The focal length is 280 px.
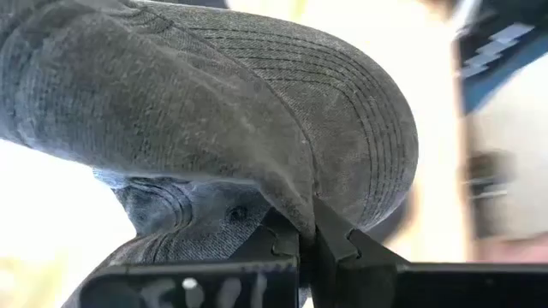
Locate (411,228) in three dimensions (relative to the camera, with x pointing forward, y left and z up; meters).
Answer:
(0.412, -0.202, -0.109)

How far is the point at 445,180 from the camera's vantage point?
0.46m

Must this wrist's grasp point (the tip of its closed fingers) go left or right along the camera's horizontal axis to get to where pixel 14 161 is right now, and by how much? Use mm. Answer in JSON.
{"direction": "left", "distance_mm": 354}

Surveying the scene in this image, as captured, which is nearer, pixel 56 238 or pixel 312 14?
pixel 56 238

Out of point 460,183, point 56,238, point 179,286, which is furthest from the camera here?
point 460,183

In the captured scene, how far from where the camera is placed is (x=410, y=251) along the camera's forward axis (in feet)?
1.30

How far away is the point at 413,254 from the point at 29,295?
1.580 ft

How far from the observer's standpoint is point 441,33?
61.0cm

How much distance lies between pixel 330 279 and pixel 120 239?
0.36m

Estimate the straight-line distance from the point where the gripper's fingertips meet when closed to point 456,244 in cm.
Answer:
41.7

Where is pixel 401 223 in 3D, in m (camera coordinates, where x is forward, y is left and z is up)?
(0.413, -0.187, -0.102)

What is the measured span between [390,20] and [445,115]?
24.3cm

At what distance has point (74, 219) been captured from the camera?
346mm

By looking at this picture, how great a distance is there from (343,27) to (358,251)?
58.9 centimetres

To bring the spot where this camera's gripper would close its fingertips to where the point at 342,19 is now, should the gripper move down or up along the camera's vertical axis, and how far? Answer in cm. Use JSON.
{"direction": "up", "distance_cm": 30.4}

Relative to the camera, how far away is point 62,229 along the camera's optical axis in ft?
1.11

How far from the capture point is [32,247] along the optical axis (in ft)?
1.07

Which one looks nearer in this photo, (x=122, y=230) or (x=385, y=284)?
(x=385, y=284)

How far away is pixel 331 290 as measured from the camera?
6.6cm

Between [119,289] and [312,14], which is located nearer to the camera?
[119,289]

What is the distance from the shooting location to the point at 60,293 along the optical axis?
31.3 cm

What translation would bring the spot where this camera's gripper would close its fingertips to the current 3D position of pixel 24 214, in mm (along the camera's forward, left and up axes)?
(230, 321, -53)

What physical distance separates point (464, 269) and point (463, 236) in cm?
47.7

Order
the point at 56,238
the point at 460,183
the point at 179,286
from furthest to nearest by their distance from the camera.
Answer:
1. the point at 460,183
2. the point at 56,238
3. the point at 179,286

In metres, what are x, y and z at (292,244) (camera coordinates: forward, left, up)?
(0.066, -0.004, -0.021)

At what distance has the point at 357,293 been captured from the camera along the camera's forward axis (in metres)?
0.05
